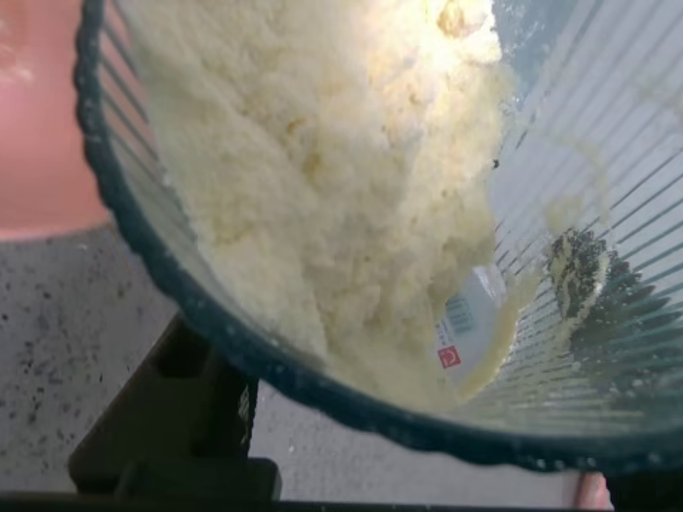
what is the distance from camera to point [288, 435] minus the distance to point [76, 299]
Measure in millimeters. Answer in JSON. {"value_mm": 99}
